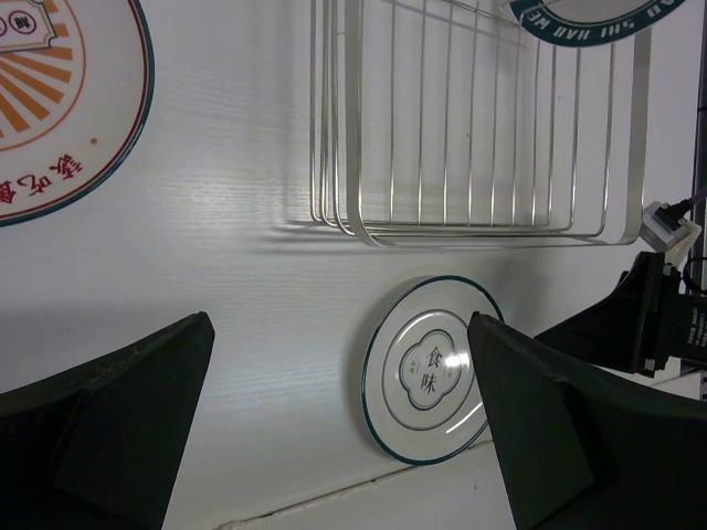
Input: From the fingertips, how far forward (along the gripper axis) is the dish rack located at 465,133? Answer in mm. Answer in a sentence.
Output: The approach depth from the fingertips to the dish rack located at 465,133 is about 288 mm.
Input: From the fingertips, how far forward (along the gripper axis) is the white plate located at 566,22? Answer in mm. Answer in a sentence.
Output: The approach depth from the fingertips to the white plate located at 566,22 is about 343 mm.
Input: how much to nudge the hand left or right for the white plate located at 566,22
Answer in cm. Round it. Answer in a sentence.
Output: To be in line with the white plate located at 566,22, the fingertips should slide 20 cm to the right.
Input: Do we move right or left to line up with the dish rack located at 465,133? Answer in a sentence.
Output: Horizontally, the dish rack located at 465,133 is offset from the gripper to the right.
